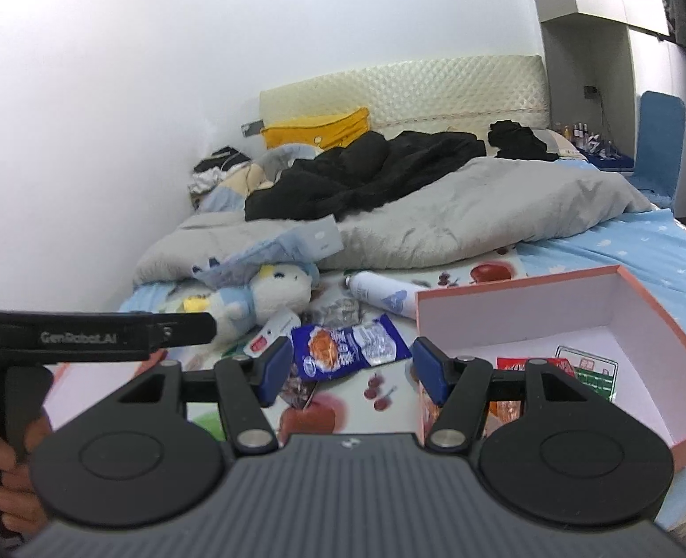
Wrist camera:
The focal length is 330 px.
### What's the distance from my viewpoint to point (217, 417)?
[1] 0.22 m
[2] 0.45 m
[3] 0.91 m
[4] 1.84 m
2

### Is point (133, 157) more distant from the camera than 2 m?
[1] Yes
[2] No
2

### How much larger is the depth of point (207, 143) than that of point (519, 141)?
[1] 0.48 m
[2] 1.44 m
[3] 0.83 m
3

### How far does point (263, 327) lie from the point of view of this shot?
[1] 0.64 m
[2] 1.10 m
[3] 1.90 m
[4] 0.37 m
1

